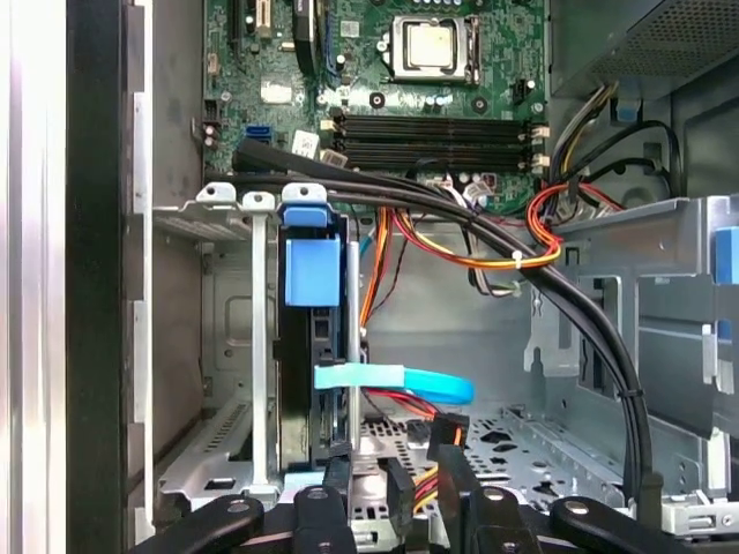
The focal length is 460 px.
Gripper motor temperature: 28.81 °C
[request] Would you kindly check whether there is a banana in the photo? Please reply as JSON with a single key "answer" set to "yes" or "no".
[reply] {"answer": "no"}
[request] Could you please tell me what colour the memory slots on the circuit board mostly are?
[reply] Mostly black
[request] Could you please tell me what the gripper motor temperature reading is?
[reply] The gripper motor temperature reading is 28.81 °C.
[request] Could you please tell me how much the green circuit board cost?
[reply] I'm afraid the photo can't tell me what the circuit board cost.
[request] distance the disk at pixel (x=312, y=346) and the surface at (x=427, y=187)
Answer in millimetres. Leave out the unit.
[reply] 133
[request] The surface at (x=601, y=170) is how far from the camera in millimetres? Leave out the unit.
[reply] 345
